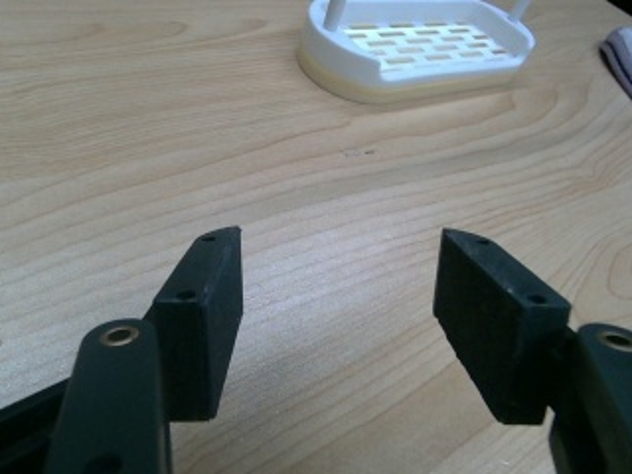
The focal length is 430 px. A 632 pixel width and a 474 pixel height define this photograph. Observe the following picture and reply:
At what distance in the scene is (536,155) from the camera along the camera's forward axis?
248 millimetres

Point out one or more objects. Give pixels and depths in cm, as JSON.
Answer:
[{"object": "tray", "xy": [417, 54], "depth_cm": 25.7}]

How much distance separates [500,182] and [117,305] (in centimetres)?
18.7

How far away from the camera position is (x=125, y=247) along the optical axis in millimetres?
140

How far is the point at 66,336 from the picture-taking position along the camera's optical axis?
4.63 inches

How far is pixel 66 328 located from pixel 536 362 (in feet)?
0.386

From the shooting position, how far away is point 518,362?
7.3 centimetres

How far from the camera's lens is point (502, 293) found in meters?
0.075

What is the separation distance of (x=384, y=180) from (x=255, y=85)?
0.081 meters

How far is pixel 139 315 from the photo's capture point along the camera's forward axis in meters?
0.127

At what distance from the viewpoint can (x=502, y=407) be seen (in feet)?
0.250

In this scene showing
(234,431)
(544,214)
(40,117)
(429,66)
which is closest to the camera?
(234,431)

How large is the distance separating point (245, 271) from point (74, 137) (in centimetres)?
8.7

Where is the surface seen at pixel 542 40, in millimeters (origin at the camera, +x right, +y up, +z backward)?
(190, 166, -367)

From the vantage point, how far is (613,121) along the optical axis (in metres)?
0.306

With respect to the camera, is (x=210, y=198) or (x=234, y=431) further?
(x=210, y=198)

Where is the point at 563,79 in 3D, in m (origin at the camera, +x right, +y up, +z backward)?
(0.185, 0.117, -0.326)

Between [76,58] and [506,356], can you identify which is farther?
[76,58]
